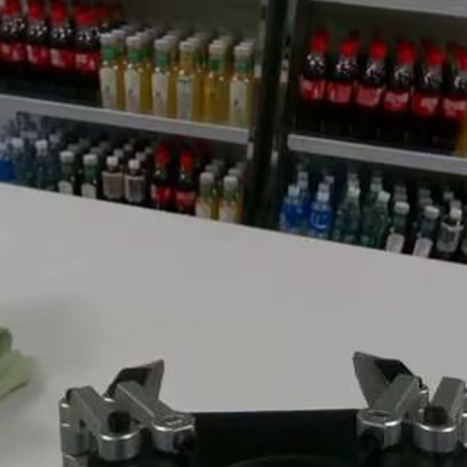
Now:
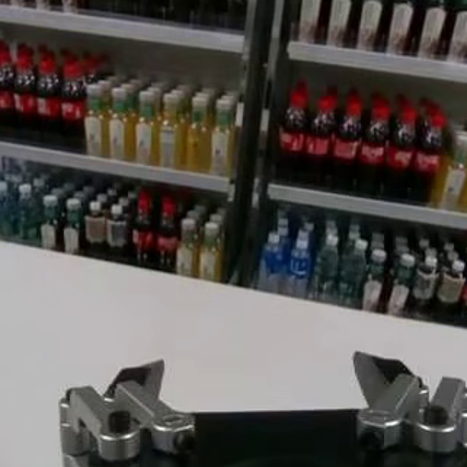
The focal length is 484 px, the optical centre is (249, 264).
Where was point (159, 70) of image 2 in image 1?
[175, 18]
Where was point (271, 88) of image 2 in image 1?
[291, 30]
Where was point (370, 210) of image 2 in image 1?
[393, 160]
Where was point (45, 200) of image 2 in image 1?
[62, 155]
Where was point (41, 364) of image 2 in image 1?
[69, 300]
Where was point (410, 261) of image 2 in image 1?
[434, 213]
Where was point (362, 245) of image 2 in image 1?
[385, 197]
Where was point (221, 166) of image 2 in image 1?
[240, 117]
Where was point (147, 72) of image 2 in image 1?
[162, 19]
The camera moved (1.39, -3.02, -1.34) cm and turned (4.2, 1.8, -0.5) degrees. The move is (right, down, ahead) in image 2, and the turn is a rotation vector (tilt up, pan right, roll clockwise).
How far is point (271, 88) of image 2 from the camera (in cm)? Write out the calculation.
Match in image 1: (291, 30)
Lens distortion: small
Corrected for the turn = (291, 30) rotated by (-4.2, -1.8, 0.5) degrees = (276, 73)
Parallax in y = 73 - 88 = -15 px
Pixels from centre = 73 - 264 = -191 px
Depth = (focal length · move down - pixels from centre · move ahead) / parallax = (484 · (-3.02) - (-191) · (-1.34)) / (-15) = (-1461.68 - 255.94) / (-15) = -1717.62 / (-15) = 114.5 cm
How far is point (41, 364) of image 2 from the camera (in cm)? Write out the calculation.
Match in image 1: (69, 300)
Lens distortion: small
Corrected for the turn = (69, 300) rotated by (-4.2, -1.8, 0.5) degrees = (49, 335)
Parallax in y = 335 - 364 = -29 px
Pixels from centre = 335 - 264 = 71 px
Depth = (focal length · move down - pixels from centre · move ahead) / parallax = (484 · (-3.02) - 71 · (-1.34)) / (-29) = (-1461.68 - (-95.14)) / (-29) = -1366.54 / (-29) = 47.1 cm
